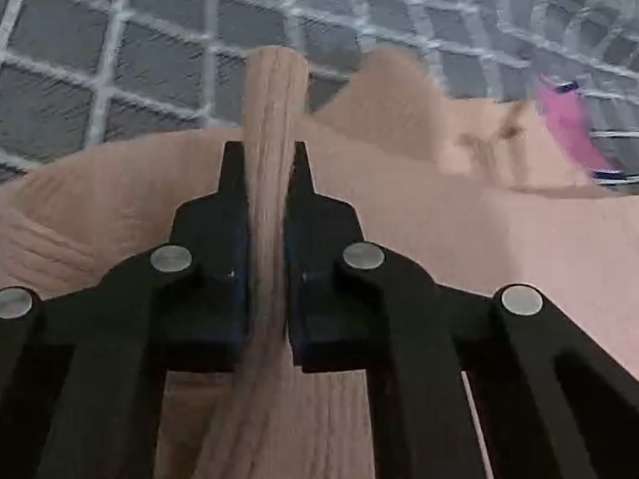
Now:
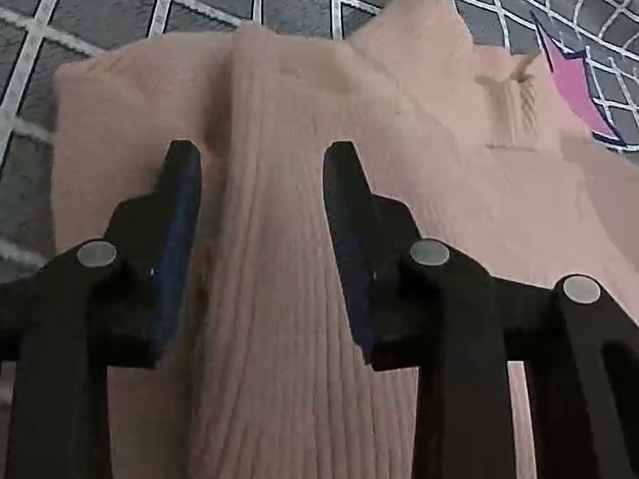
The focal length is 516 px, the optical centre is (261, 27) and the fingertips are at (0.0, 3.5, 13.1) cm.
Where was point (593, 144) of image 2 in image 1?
[591, 184]
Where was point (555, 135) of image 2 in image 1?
[549, 183]
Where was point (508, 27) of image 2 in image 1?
[493, 72]
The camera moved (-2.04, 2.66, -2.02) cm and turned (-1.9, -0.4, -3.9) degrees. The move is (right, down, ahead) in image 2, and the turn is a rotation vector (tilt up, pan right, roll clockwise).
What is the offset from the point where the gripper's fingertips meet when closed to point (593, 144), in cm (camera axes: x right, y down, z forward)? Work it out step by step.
In image 1: (591, 184)
Lens distortion: too large to triangulate
Depth: about 27.5 cm
Right of the camera: about 21.3 cm
Down from the camera: about 7.5 cm
From the fingertips = (right, down, depth) - fingertips = (21.3, 7.5, 27.5) - (0.0, 3.5, 13.1) = (21.3, 4.0, 14.4) cm
Between the fingers? no
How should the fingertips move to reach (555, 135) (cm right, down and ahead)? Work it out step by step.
In image 1: (549, 183)
Lens distortion: too large to triangulate
Depth: about 25.4 cm
Right of the camera: about 16.7 cm
Down from the camera: about 6.1 cm
From the fingertips = (right, down, depth) - fingertips = (16.7, 6.1, 25.4) - (0.0, 3.5, 13.1) = (16.7, 2.6, 12.3) cm
Between the fingers? no
